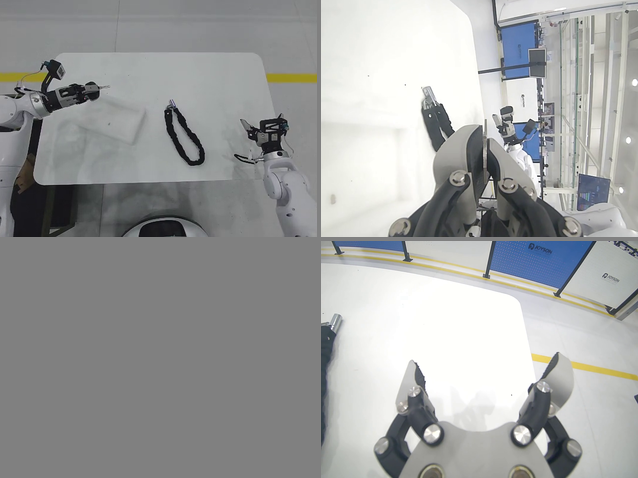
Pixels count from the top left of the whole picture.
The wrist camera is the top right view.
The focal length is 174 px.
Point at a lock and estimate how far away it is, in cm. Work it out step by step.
Pixel: (433, 121)
Edges: (423, 121), (447, 113)
Size in pixels = sqrt((447 - 423)^2 + (121 - 113)^2) = 25 px
Real size ≈ 6.1 cm
Depth = focal length * real size / size in pixels = 174 * 6.1 / 25 = 42.5 cm
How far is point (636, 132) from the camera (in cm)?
383.2
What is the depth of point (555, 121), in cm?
509.7
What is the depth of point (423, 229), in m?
0.069
